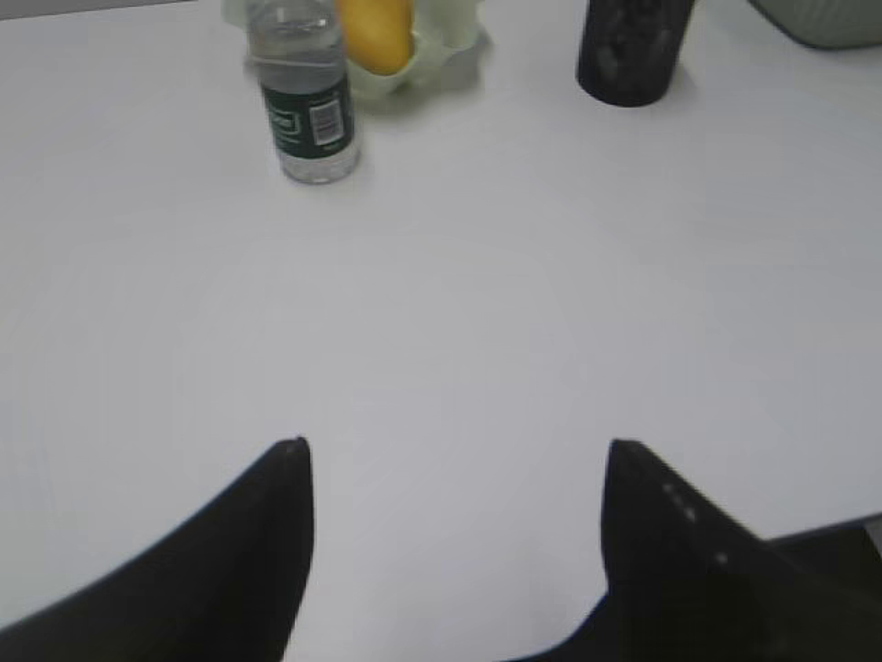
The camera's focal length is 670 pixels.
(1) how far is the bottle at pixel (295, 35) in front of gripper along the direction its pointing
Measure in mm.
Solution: about 322 mm
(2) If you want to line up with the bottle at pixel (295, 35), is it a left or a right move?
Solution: left
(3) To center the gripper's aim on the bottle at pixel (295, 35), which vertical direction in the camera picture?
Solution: up
